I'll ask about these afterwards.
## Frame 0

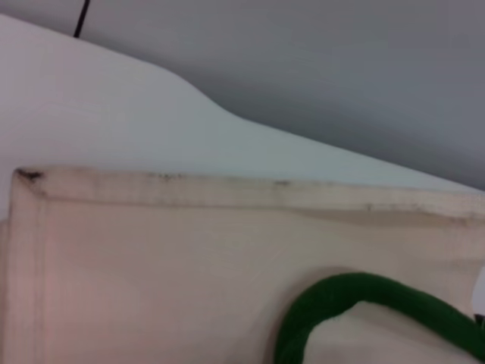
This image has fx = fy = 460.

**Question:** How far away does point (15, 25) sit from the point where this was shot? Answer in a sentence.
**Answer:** I'd estimate 9.3 inches.

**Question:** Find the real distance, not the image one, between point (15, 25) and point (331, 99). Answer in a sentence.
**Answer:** That's roughly 8.8 inches.

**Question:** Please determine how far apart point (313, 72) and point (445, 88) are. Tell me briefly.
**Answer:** Estimated: 4.7 inches.

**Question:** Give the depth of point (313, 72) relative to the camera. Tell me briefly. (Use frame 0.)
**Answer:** 13.3 inches.

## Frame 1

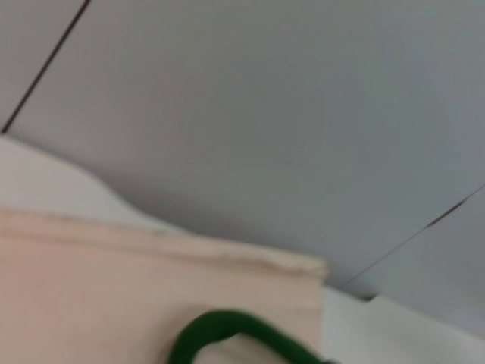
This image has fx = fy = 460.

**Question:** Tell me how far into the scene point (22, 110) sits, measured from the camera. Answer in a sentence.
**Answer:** It's 15.1 inches away.

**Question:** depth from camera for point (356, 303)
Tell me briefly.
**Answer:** Approximately 22.0 inches.

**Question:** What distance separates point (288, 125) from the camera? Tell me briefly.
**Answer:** 16.1 inches from the camera.

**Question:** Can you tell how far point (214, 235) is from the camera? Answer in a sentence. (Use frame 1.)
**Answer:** It's roughly 19.4 inches from the lens.

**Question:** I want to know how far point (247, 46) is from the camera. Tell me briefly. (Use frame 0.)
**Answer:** Roughly 12.3 inches.

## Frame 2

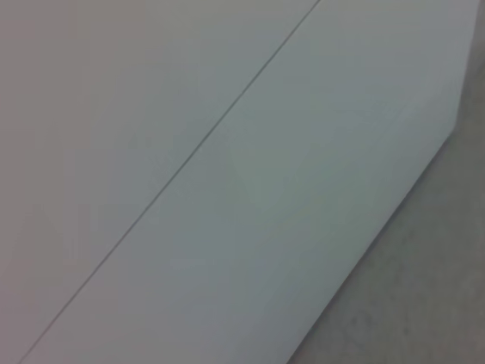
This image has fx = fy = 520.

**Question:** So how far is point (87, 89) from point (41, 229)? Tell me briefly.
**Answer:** Just about 4.0 inches.

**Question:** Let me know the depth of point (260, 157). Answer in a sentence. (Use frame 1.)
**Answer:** That's 17.0 inches.

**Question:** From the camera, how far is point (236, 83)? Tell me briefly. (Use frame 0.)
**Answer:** Maybe 13.0 inches.

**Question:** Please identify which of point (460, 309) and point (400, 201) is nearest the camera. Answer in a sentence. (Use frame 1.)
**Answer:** I'd say point (400, 201).

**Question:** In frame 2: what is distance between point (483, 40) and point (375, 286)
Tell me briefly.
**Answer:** Around 23.1 inches, point to point.

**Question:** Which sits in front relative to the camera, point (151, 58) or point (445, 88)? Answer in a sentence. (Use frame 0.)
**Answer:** It's point (151, 58).

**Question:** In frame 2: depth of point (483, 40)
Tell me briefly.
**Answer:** 45.3 inches, roughly.

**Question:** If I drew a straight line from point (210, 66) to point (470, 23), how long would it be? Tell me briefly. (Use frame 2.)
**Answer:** About 26.2 inches apart.

